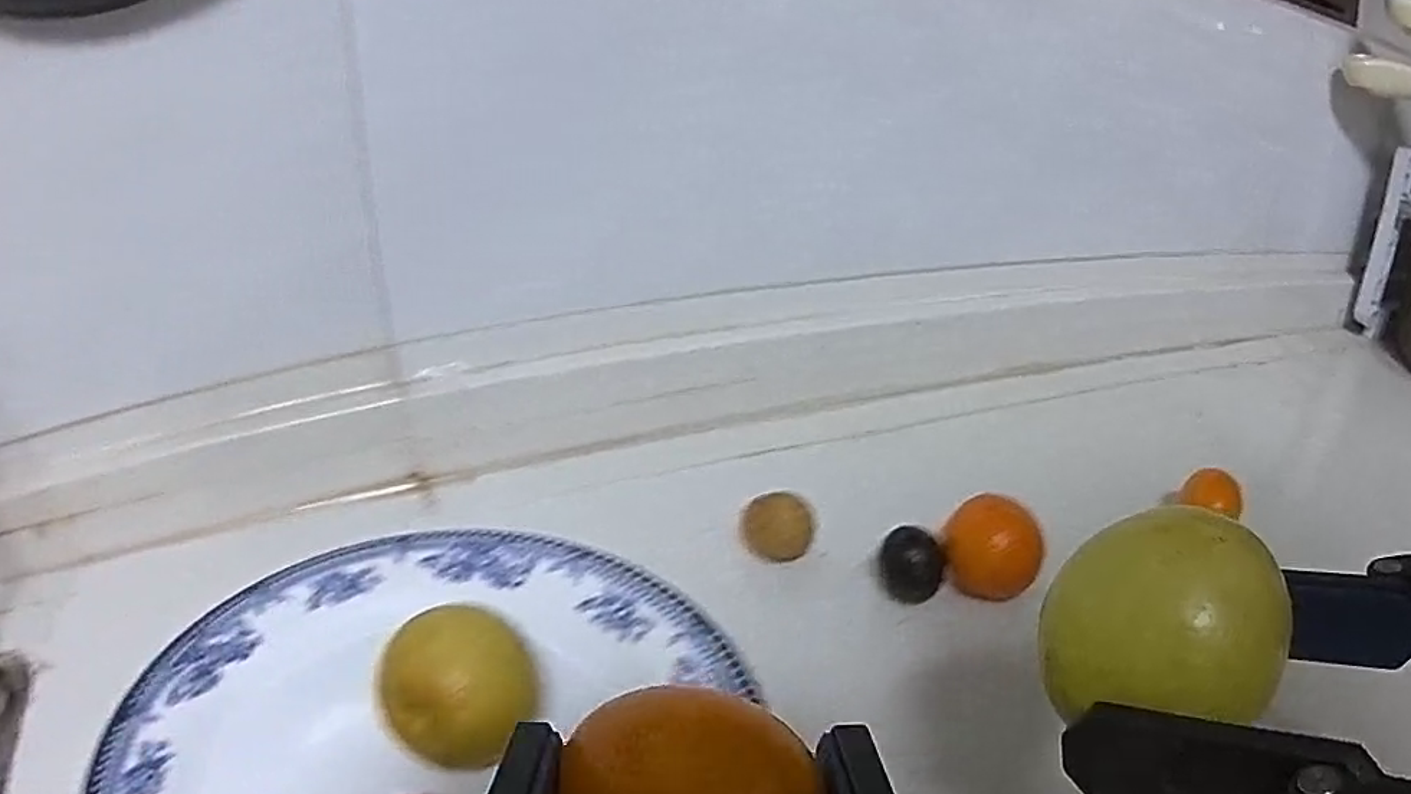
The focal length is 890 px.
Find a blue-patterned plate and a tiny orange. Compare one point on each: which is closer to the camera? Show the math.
Blue-patterned plate: at (248, 764), depth ≈ 25.1 cm
Tiny orange: at (990, 537), depth ≈ 30.9 cm
Depths: 25.1 < 30.9
Answer: blue-patterned plate
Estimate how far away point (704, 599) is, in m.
0.325
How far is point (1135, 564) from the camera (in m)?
0.144
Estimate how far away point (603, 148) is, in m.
0.343
